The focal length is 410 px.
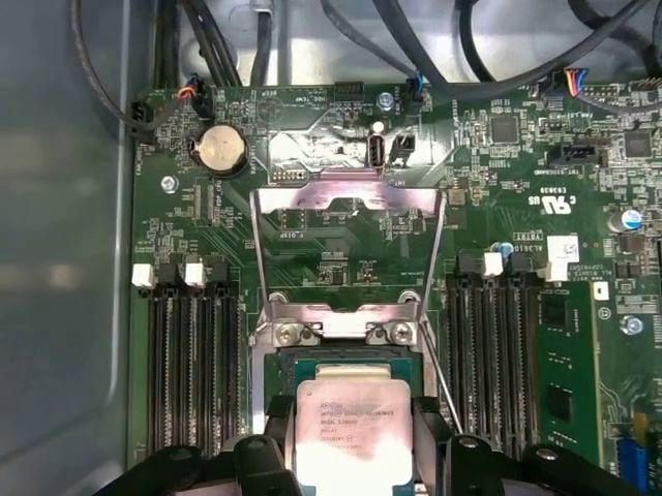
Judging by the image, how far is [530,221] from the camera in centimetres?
17.5

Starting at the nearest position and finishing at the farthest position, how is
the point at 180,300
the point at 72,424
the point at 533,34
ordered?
the point at 72,424 → the point at 180,300 → the point at 533,34

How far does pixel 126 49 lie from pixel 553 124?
189mm

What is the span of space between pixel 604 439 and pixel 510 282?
76mm

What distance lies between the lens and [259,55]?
0.198 metres

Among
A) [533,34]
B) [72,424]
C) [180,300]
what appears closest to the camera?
[72,424]

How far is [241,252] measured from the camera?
0.175 meters

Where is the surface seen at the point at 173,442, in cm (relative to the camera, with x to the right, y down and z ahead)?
(-6.3, 7.8, 16.7)

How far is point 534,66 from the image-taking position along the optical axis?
0.194 meters

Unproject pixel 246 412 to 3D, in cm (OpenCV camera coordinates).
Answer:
(-3.4, 6.6, 16.8)

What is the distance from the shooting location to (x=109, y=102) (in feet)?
0.495

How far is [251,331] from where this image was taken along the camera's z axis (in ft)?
0.559

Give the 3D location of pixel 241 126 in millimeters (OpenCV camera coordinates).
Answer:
(-38, -55, 180)

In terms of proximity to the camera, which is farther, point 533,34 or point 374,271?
point 533,34

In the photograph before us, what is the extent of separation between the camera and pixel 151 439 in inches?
6.55

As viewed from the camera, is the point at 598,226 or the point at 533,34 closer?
the point at 598,226

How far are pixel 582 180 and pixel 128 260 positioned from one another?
0.198m

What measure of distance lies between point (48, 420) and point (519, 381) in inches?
6.68

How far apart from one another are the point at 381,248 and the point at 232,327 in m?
0.070

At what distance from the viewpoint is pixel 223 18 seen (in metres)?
0.202

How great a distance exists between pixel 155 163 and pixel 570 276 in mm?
185

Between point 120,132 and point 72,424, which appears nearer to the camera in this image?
point 72,424

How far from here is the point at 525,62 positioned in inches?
7.64
